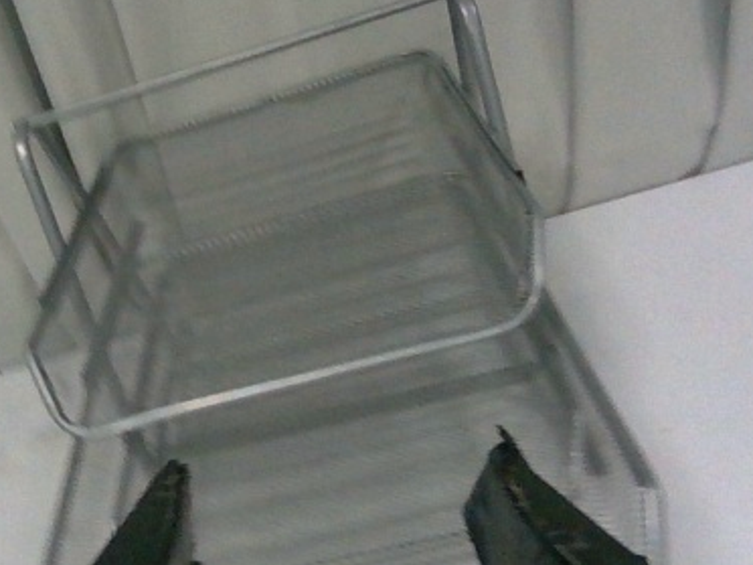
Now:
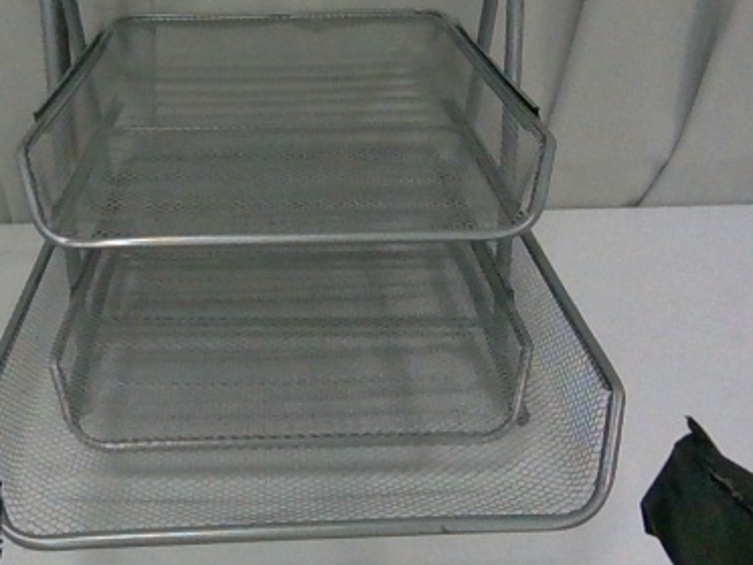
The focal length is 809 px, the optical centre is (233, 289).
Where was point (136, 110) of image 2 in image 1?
[157, 224]
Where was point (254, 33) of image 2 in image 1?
[247, 123]
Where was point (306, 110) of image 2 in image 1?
[320, 180]
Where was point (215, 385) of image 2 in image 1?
[287, 492]
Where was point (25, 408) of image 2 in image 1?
out of view
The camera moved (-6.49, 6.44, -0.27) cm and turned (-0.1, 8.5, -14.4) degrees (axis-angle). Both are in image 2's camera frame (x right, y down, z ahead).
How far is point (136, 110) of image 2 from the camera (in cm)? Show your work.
In image 1: (157, 224)
Lens distortion: small
With the camera's turn undone = (157, 224) rotated by (0.1, -8.5, 14.4) degrees = (54, 189)
Disparity in x = 54 - 136 = -82 px
Pixels from centre = 54 - 233 = -179 px
Depth = (focal length * move right - pixels from centre * move ahead) / disparity = (809 * (-6.49) - (-179) * (-0.27)) / (-82) = (-5250.41 - 48.33) / (-82) = -5298.74 / (-82) = 64.6 cm
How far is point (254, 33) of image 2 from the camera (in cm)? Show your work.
In image 1: (247, 123)
Lens distortion: small
With the camera's turn undone = (247, 123) rotated by (0.1, -8.5, 14.4) degrees = (169, 114)
Disparity in x = 169 - 254 = -85 px
Pixels from centre = 169 - 233 = -64 px
Depth = (focal length * move right - pixels from centre * move ahead) / disparity = (809 * (-6.49) - (-64) * (-0.27)) / (-85) = (-5250.41 - 17.28) / (-85) = -5267.69 / (-85) = 62.0 cm
